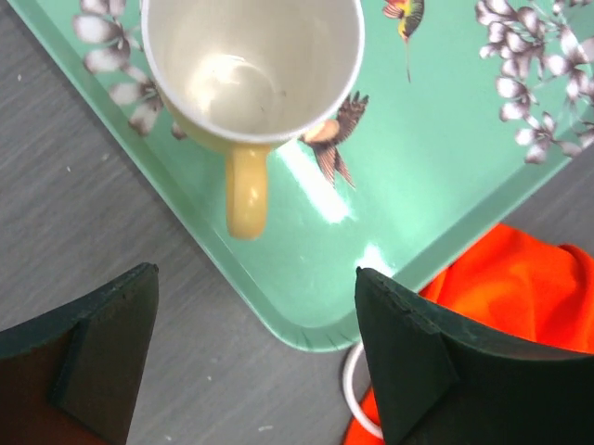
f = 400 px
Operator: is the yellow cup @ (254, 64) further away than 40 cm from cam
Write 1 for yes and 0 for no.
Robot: 0
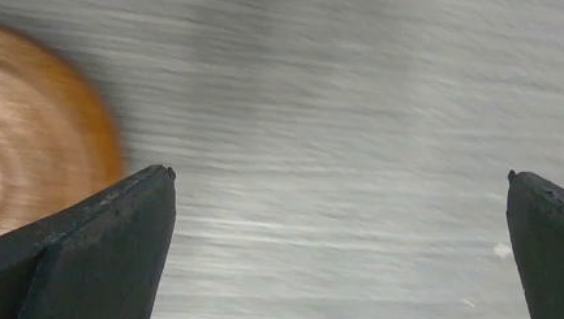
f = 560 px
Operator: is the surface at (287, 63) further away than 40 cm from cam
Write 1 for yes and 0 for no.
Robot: 0
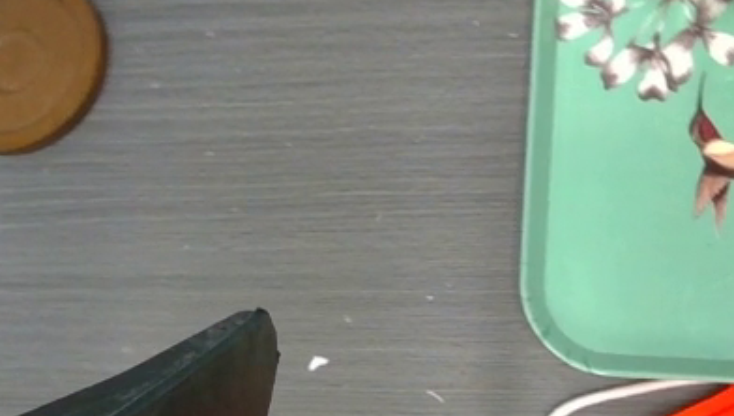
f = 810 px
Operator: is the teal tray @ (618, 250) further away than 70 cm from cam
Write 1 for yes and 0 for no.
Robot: 0
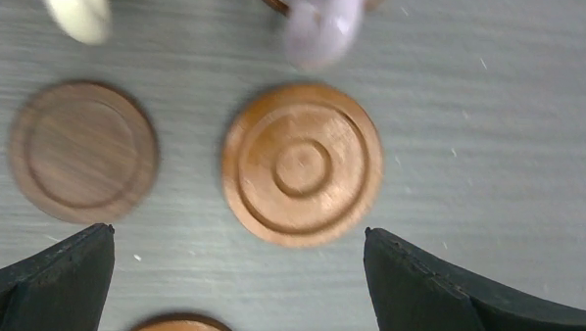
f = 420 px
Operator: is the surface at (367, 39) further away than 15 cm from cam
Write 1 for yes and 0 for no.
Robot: 1
